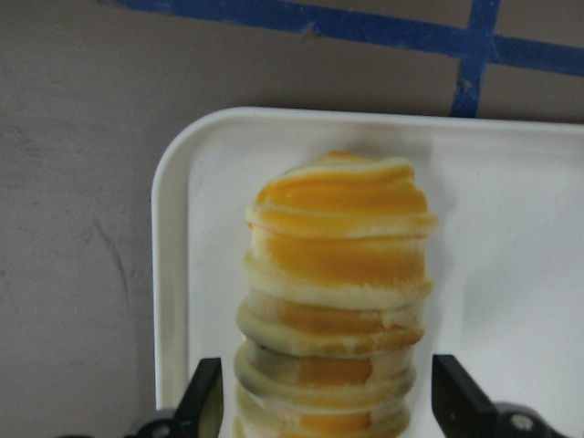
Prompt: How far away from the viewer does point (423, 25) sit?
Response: 15.3 centimetres

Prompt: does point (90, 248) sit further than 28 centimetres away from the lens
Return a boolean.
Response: False

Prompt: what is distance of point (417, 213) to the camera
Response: 13.5 centimetres

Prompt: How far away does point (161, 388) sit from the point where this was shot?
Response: 17.2 centimetres

